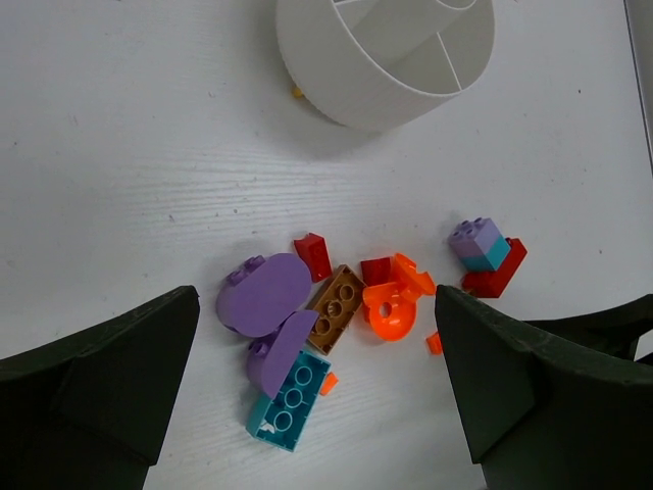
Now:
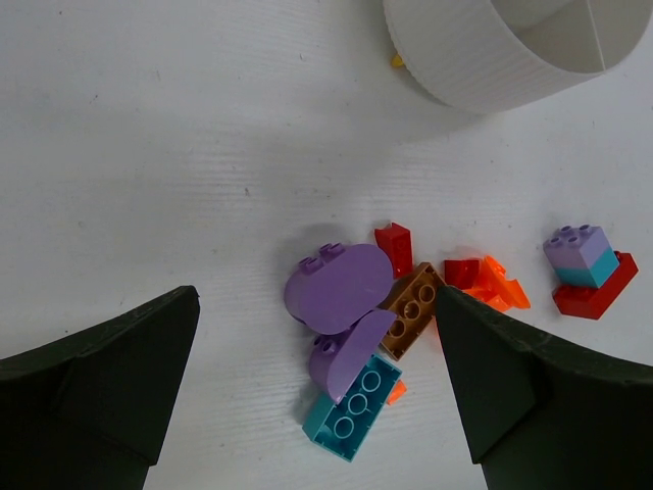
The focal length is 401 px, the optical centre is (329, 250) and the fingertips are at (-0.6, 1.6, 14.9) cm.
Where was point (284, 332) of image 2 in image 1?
[220, 342]
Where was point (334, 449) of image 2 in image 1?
[276, 442]
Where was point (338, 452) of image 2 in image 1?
[280, 444]
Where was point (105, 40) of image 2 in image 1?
[20, 91]
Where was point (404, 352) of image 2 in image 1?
[332, 347]
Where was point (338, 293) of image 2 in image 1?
[262, 299]
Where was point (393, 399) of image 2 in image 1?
[326, 390]
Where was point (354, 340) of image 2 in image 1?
[282, 340]
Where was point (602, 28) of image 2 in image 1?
[455, 57]
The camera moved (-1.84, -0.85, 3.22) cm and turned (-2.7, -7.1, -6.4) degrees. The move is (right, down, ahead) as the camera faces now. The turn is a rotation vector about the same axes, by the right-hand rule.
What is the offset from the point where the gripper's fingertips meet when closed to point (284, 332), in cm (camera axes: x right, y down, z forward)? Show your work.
Same point in image 1: (220, 342)
Lens distortion: small
With the camera's turn undone = (220, 342) rotated by (2.7, 7.1, 6.4) degrees = (264, 311)
Parallax in y = 311 - 332 = -21 px
Pixels from centre = 311 - 250 = 61 px
Depth = (focal length × move down - pixels from centre × move ahead) / parallax = (401 × (-0.85) - 61 × 3.22) / (-21) = (-340.85 - 196.42) / (-21) = -537.27 / (-21) = 25.6 cm
Right of the camera = (x - centre x) × depth / focal length = (284 - 329) × 25.6 / 401 = -2.9 cm
Down from the camera = (y - centre y) × depth / focal length = (332 - 250) × 25.6 / 401 = 5.2 cm
From the fingertips = (right, down, depth) - fingertips = (-2.9, 5.2, 25.6) - (-0.6, 1.6, 14.9) = (-2.3, 3.6, 10.7) cm
Would closing now pinch that exact spot? no
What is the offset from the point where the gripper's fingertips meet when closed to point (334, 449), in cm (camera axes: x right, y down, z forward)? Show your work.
Same point in image 1: (276, 442)
Lens distortion: small
With the camera's turn undone = (276, 442) rotated by (2.7, 7.1, 6.4) degrees = (307, 413)
Parallax in y = 413 - 449 = -36 px
Pixels from centre = 413 - 250 = 163 px
Depth = (focal length × move down - pixels from centre × move ahead) / parallax = (401 × (-0.85) - 163 × 3.22) / (-36) = (-340.85 - 524.86) / (-36) = -865.71 / (-36) = 24.0 cm
Right of the camera = (x - centre x) × depth / focal length = (334 - 329) × 24.0 / 401 = 0.3 cm
Down from the camera = (y - centre y) × depth / focal length = (449 - 250) × 24.0 / 401 = 11.9 cm
From the fingertips = (right, down, depth) - fingertips = (0.3, 11.9, 24.0) - (-0.6, 1.6, 14.9) = (0.9, 10.3, 9.1) cm
Would closing now pinch that exact spot? no
